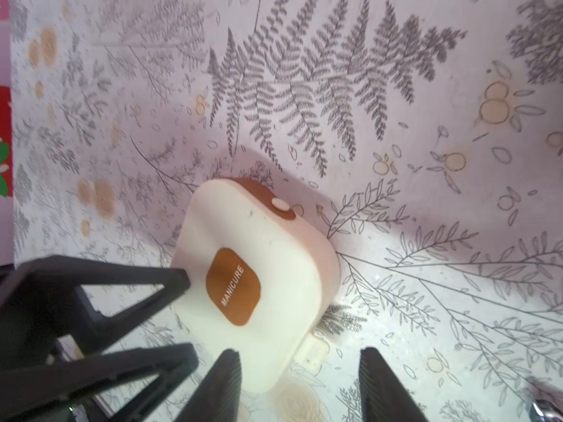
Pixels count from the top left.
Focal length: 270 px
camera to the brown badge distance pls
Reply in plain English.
The distance from the camera to the brown badge is 6.4 inches.
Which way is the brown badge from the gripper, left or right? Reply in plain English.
Measured against the claw, the brown badge lies left.
